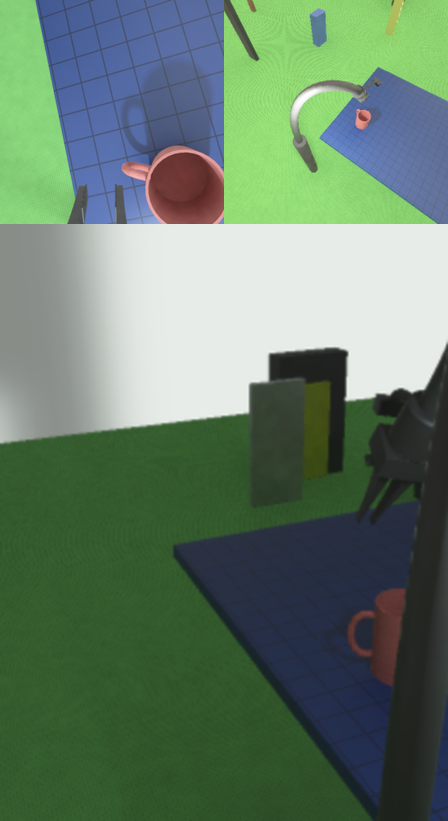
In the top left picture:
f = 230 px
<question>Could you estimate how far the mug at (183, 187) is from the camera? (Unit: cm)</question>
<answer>33.6 centimetres</answer>
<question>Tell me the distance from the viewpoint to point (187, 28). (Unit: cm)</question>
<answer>36.4 centimetres</answer>
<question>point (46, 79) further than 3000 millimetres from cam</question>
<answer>no</answer>
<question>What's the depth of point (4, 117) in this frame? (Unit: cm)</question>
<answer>139.4 centimetres</answer>
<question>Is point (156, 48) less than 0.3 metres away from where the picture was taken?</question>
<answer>no</answer>
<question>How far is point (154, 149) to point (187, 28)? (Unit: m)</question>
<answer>0.205 metres</answer>
